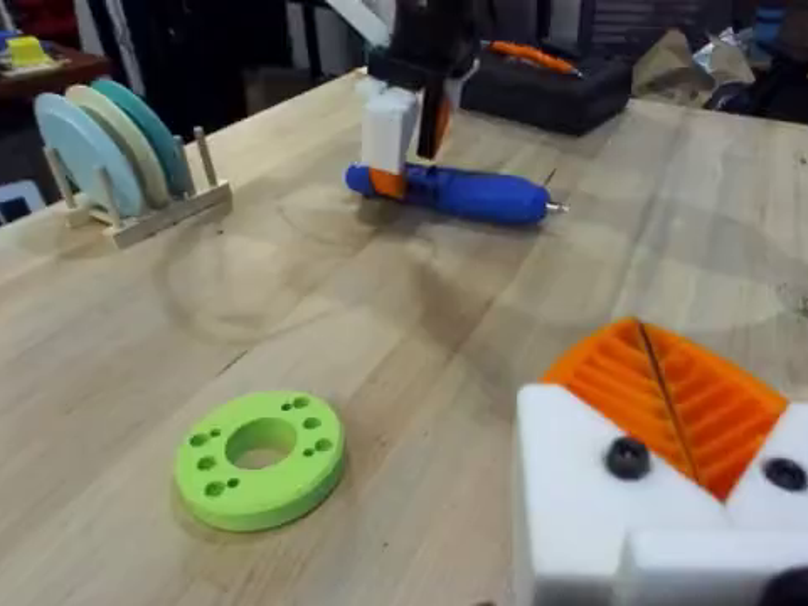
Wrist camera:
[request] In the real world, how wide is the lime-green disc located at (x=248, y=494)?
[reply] 8.8 cm
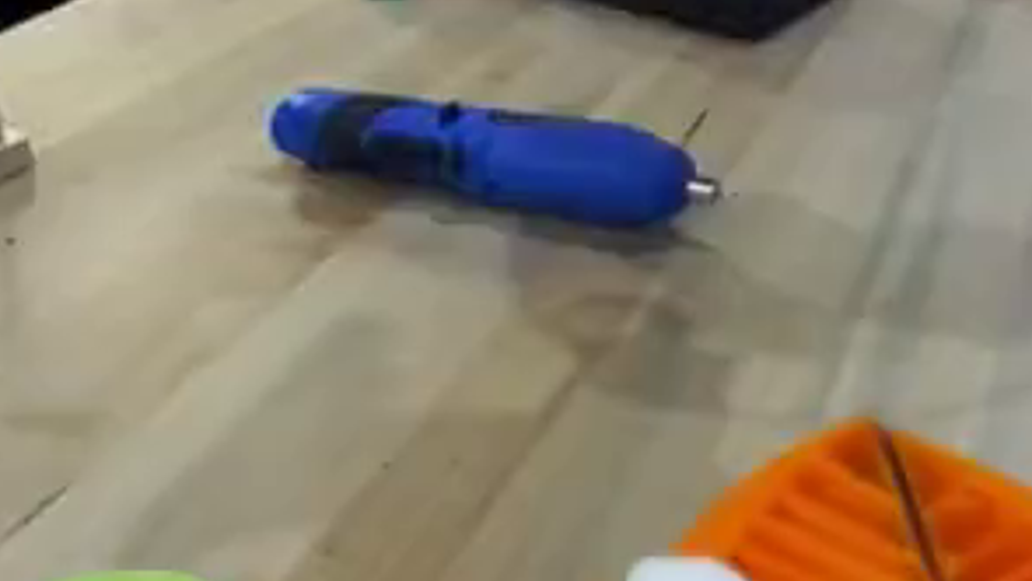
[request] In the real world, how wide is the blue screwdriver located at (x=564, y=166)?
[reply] 4.5 cm
